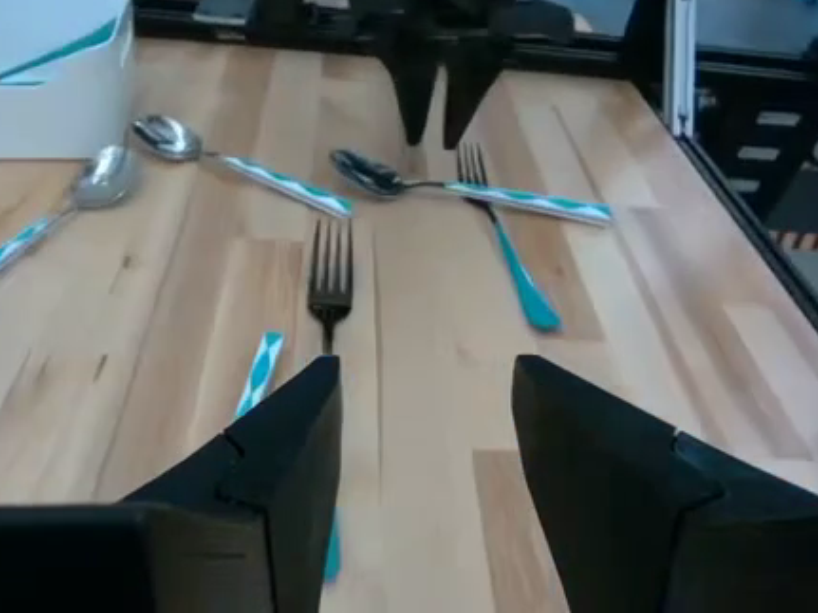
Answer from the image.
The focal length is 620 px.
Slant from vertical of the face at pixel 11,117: 6°
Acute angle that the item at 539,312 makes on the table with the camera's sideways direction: 73°
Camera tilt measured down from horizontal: 44°
